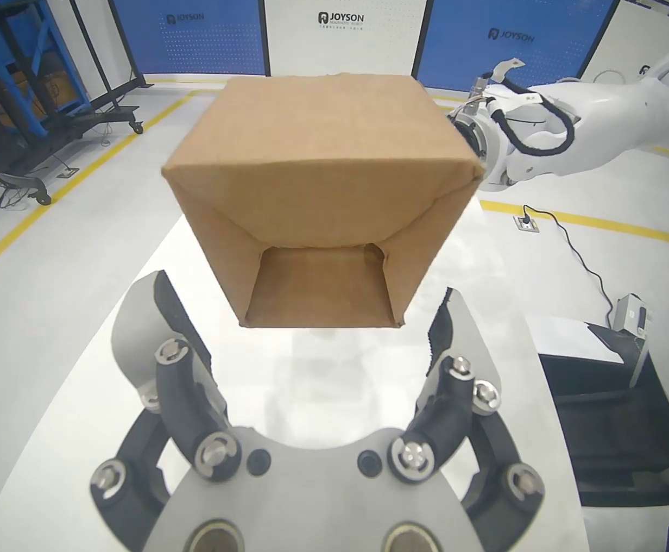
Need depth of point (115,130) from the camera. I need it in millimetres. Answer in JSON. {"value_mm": 2009}
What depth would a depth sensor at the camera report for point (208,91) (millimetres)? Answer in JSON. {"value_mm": 2636}
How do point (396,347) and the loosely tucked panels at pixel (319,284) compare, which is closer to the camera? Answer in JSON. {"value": "loosely tucked panels at pixel (319,284)"}
